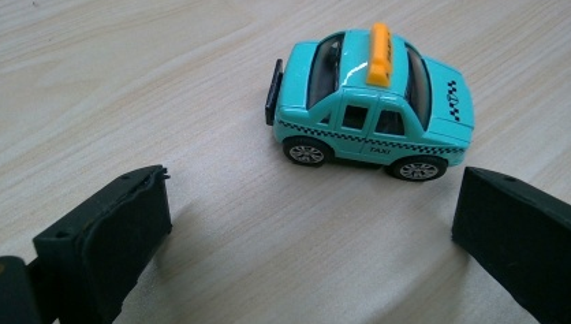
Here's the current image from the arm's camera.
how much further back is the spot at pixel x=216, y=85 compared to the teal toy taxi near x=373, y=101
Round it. 4 cm
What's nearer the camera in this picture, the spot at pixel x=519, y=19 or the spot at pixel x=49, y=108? the spot at pixel x=49, y=108
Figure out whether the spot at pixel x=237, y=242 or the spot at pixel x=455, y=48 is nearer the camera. the spot at pixel x=237, y=242
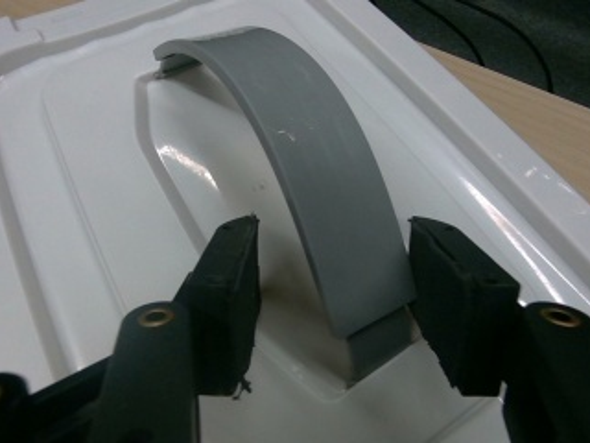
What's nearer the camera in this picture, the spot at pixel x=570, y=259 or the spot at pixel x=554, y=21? the spot at pixel x=570, y=259
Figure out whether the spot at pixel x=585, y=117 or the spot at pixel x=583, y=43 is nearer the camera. the spot at pixel x=585, y=117
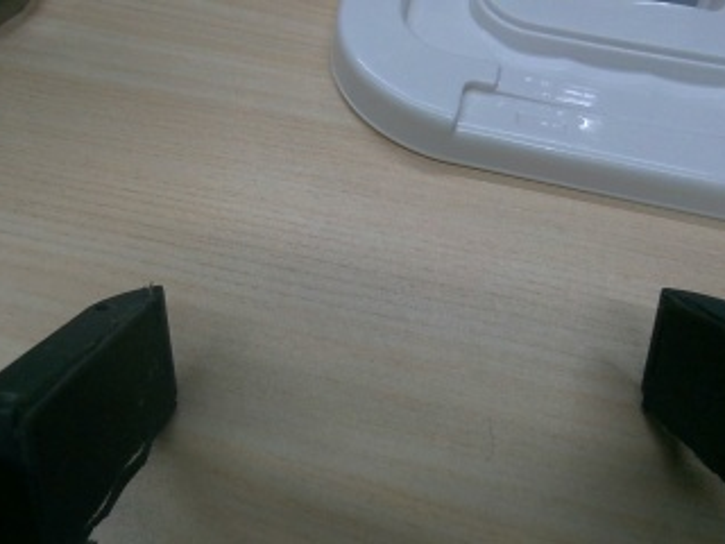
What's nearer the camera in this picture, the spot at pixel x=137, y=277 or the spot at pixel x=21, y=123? the spot at pixel x=137, y=277
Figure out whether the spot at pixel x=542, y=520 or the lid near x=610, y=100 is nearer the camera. the spot at pixel x=542, y=520
